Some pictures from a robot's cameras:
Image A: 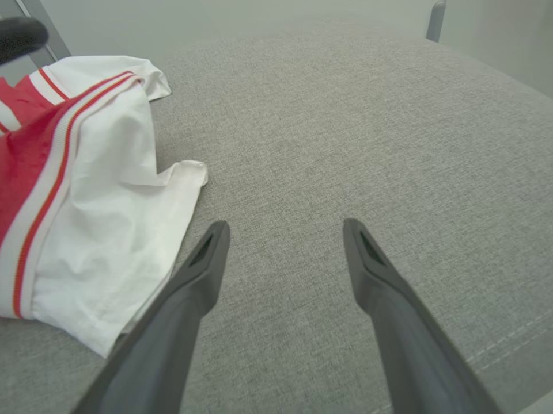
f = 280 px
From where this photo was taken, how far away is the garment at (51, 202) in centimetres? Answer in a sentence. From the viewpoint of this photo, the garment at (51, 202) is 14.3 centimeters away.
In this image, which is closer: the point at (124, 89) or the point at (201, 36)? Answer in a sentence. Comparing the point at (124, 89) with the point at (201, 36), the nearer to the camera is the point at (124, 89).
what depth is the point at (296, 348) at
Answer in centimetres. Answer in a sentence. From the lens, the point at (296, 348) is about 13.3 centimeters away.
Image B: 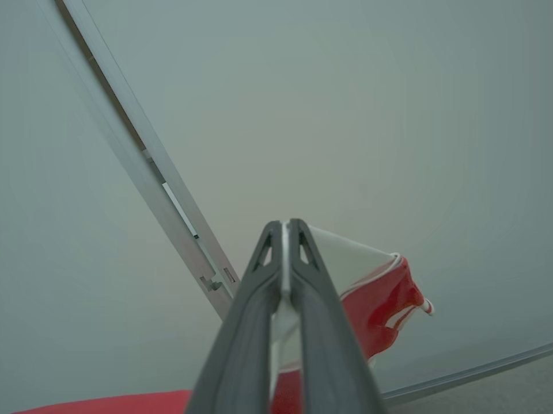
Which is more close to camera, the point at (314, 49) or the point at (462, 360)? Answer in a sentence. The nearer to the camera, of the point at (314, 49) and the point at (462, 360), is the point at (314, 49).
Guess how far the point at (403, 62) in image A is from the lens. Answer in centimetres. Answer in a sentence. From the look of it, the point at (403, 62) in image A is 27.7 centimeters from the camera.
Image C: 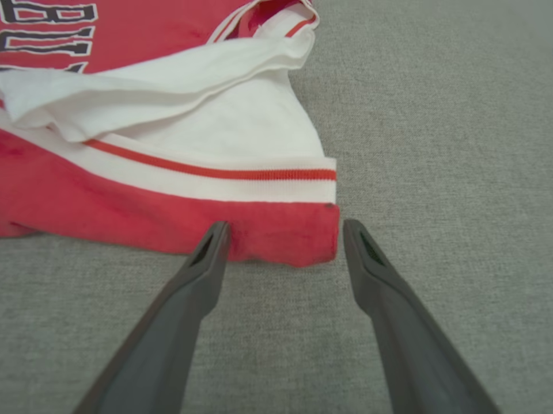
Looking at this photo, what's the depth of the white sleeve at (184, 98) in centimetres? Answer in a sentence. From where the picture was taken, the white sleeve at (184, 98) is about 11.8 centimeters away.
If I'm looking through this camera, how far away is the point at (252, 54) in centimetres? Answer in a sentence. The point at (252, 54) lies at roughly 12.7 centimeters from the camera.
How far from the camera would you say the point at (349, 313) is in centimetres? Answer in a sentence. From the look of it, the point at (349, 313) is 11.7 centimeters from the camera.
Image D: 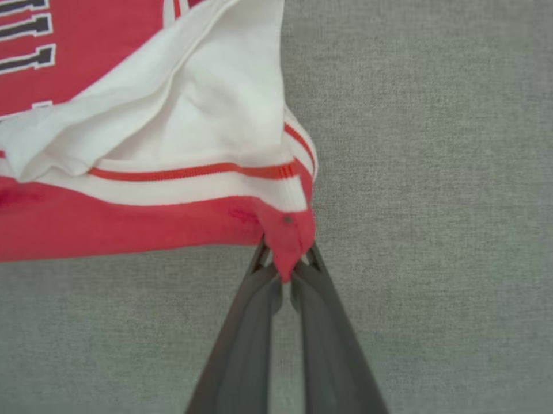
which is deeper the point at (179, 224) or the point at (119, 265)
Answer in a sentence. When the point at (179, 224) and the point at (119, 265) are compared by camera distance, the farther is the point at (119, 265).
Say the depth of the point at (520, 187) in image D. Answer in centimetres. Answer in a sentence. Relative to the camera, the point at (520, 187) in image D sits at a depth of 13.9 centimeters.
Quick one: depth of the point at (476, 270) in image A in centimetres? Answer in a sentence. The point at (476, 270) in image A sits 14.8 centimeters from the camera.
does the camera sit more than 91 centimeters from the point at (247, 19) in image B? no
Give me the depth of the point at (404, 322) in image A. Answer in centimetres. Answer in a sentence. The distance from the camera to the point at (404, 322) in image A is 6.5 centimeters.
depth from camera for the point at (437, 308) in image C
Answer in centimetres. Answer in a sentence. The image puts the point at (437, 308) in image C at a depth of 12.2 centimeters.
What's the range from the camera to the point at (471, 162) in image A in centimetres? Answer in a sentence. Along the camera's viewing axis, the point at (471, 162) in image A is 18.6 centimeters out.
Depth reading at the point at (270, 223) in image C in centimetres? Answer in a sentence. The camera is separated from the point at (270, 223) in image C by 10.6 centimeters.
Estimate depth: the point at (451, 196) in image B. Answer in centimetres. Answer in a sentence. The camera sees the point at (451, 196) in image B at a depth of 47.9 centimeters.
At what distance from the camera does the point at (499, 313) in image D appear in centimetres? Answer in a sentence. Seen from the camera, the point at (499, 313) in image D lies at a depth of 13.9 centimeters.
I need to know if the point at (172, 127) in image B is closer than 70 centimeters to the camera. yes
